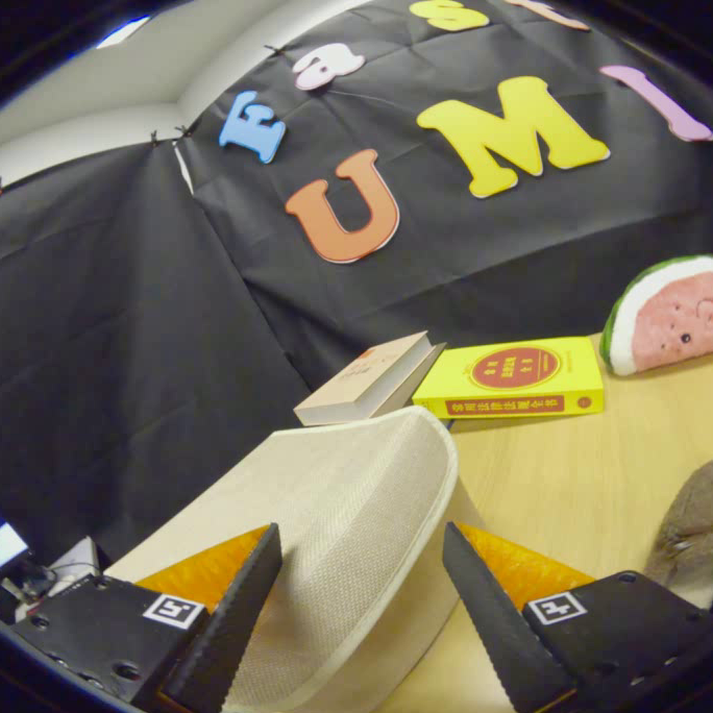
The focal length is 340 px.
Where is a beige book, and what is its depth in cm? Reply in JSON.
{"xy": [371, 377], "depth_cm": 55.5}
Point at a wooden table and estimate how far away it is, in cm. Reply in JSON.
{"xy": [591, 459], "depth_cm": 29.6}
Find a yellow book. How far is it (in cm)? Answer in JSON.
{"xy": [511, 377], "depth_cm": 44.7}
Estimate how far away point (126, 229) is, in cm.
78.5
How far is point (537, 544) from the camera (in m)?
0.237
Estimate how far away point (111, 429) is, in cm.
75.8
